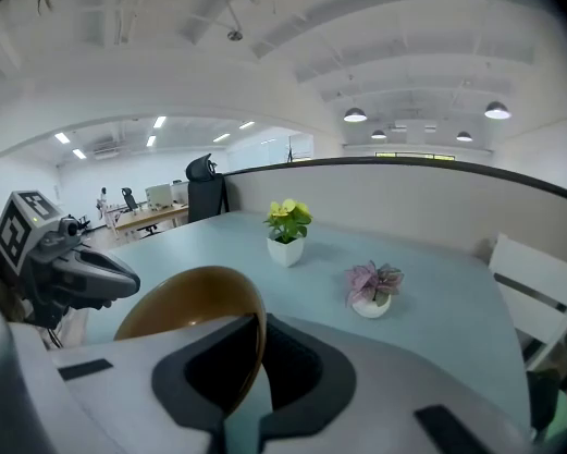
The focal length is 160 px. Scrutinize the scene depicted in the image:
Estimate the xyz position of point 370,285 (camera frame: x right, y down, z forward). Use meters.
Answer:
(0.121, 0.079, 0.208)

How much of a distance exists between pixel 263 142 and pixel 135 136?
13.629 ft

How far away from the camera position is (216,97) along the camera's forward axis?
246.5 centimetres

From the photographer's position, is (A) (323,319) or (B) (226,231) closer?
(A) (323,319)

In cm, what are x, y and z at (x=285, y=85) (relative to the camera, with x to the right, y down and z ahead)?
(15.2, -350.9, 339.1)

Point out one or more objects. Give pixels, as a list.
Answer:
- brown bowl [179,302]

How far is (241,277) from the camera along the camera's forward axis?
122mm

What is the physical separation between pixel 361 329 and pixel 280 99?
179.83 inches

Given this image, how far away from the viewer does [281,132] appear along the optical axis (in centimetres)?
473.4

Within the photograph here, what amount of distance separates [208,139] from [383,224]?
5921 millimetres

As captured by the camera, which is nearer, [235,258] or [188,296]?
[188,296]

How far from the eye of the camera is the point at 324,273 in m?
0.356

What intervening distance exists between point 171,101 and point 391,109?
221.25 inches

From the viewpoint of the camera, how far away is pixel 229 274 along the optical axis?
0.126 m

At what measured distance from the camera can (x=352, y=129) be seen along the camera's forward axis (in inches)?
206.39

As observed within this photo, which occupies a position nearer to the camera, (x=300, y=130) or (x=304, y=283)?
(x=304, y=283)

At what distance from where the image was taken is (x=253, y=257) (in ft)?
1.441

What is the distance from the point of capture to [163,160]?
4360mm
